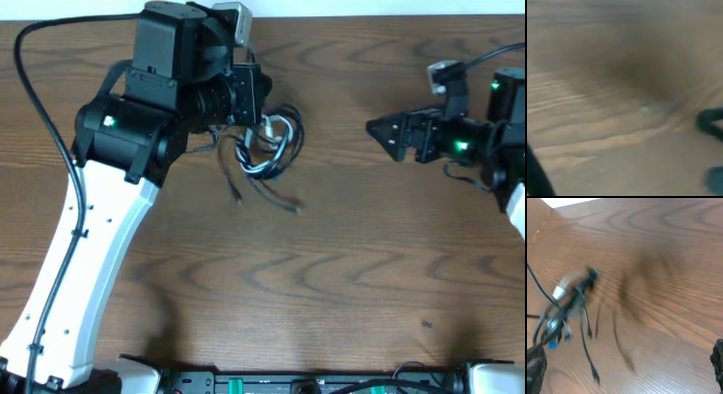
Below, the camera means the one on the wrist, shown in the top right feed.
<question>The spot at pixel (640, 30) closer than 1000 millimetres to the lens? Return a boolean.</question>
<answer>True</answer>
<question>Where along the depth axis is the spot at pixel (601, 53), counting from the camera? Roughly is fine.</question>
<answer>55 centimetres.</answer>
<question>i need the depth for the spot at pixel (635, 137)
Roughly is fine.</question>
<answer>54 centimetres.</answer>
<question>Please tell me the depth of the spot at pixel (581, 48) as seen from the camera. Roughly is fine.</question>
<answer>54 centimetres.</answer>
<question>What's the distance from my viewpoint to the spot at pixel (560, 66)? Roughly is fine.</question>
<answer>51 centimetres.</answer>
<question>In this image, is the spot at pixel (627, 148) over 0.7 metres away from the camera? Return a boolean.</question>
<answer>False</answer>
